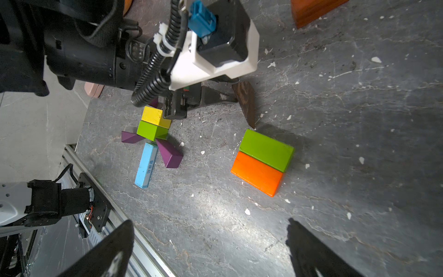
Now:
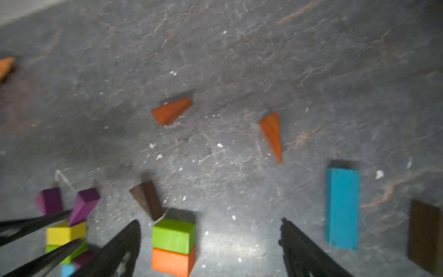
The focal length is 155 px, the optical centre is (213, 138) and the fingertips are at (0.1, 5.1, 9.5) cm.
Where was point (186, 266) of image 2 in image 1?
[275, 185]
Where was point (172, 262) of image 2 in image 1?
[258, 173]
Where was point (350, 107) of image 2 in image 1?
out of view
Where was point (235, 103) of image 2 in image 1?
out of view
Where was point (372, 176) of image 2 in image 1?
out of view
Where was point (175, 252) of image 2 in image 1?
[266, 164]
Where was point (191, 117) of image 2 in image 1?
[338, 20]
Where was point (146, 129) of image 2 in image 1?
[266, 32]
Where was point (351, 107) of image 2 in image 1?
out of view
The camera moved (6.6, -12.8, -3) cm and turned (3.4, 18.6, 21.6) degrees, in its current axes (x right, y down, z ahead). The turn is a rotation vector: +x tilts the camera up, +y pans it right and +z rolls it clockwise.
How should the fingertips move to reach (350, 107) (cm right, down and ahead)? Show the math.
Match in image 1: out of view, so can't triangulate
Depth ≈ 20.8 cm
Right of the camera ≈ 18.5 cm
Down from the camera ≈ -3.9 cm
Offset = (right, down, depth) - fingertips = (18.5, -3.9, 20.8) - (0.1, 5.1, 9.5) = (18.4, -9.0, 11.3) cm
Would the fingertips close on that exact spot? no
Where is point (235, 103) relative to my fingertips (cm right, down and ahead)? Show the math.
Match in image 1: out of view, so can't triangulate
Depth ≈ 24.6 cm
Right of the camera ≈ 3.5 cm
Down from the camera ≈ -5.2 cm
Offset = (right, down, depth) - fingertips = (3.5, -5.2, 24.6) - (0.1, 5.1, 9.5) = (3.4, -10.3, 15.1) cm
Would the fingertips close on that exact spot? no
